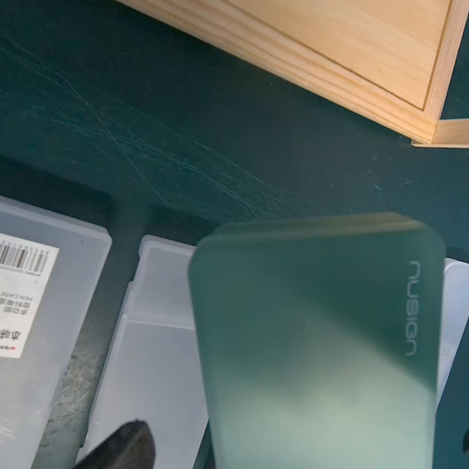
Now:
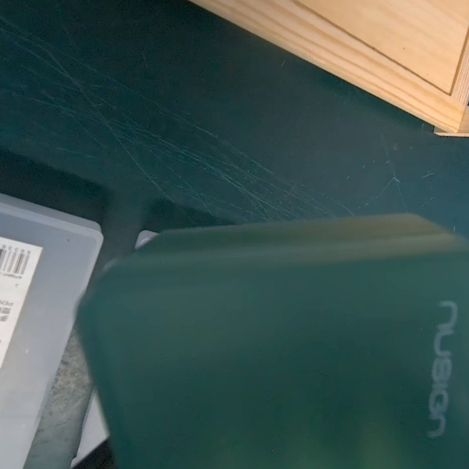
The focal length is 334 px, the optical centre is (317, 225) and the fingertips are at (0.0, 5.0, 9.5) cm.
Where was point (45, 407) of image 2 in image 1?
[56, 398]
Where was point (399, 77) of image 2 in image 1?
[376, 95]
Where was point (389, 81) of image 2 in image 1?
[366, 99]
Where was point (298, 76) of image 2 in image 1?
[284, 96]
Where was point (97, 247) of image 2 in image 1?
[106, 248]
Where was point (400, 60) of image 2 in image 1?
[376, 80]
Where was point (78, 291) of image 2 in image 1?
[90, 287]
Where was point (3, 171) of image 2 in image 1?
[24, 182]
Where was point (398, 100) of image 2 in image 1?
[375, 116]
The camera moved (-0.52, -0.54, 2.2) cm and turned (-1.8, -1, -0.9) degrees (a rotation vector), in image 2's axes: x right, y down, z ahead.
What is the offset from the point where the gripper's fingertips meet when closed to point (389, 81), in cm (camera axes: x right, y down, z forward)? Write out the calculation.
In image 1: (366, 99)
Lens distortion: small
Without the rotation = (366, 99) rotated by (1.8, 1, 0.9) degrees = (375, 87)
Disparity in x = 375 − 389 = -14 px
Pixels from centre = 375 − 317 = 58 px
Depth = (focal length × move right − pixels from centre × move ahead) / disparity = (334 × (-0.52) − 58 × 2.2) / (-14) = (-173.68 − 127.6) / (-14) = -301.28 / (-14) = 21.5 cm
Right of the camera ≈ 4.7 cm
Down from the camera ≈ -8.7 cm
Offset = (right, down, depth) − fingertips = (4.7, -8.7, 21.5) − (0.0, 5.0, 9.5) = (4.7, -13.7, 12.0) cm
Between the fingers? no
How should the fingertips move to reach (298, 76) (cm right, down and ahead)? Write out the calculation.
In image 1: (284, 96)
Lens distortion: small
Without the rotation = (284, 96) rotated by (1.8, 1, 0.9) degrees = (292, 84)
Disparity in y = 84 − 76 = 8 px, too small to triangulate
Estimated depth ≈ 20.4 cm
Right of the camera ≈ -1.1 cm
Down from the camera ≈ -8.5 cm
Offset = (right, down, depth) − fingertips = (-1.1, -8.5, 20.4) − (0.0, 5.0, 9.5) = (-1.1, -13.5, 10.9) cm
Between the fingers? no
